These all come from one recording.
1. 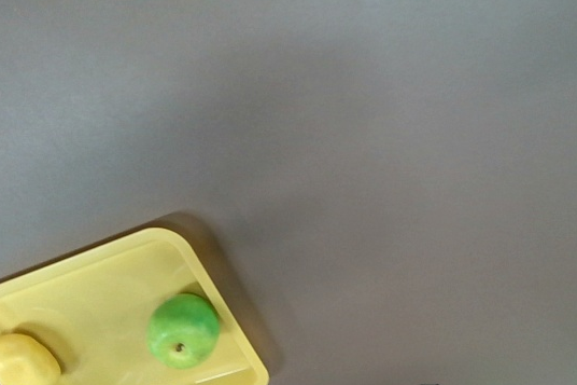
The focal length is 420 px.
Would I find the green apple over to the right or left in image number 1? left
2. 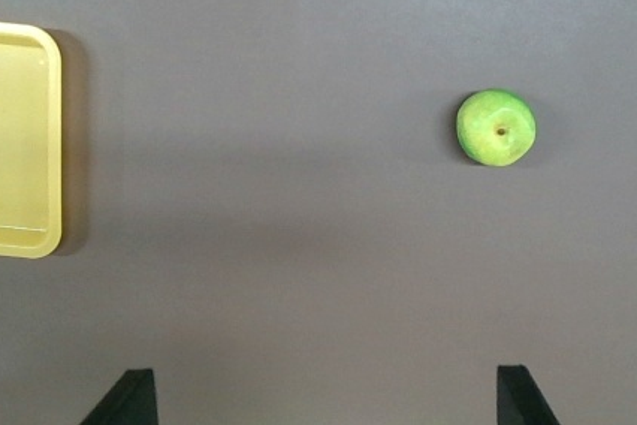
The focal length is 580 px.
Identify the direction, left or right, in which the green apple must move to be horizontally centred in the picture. left
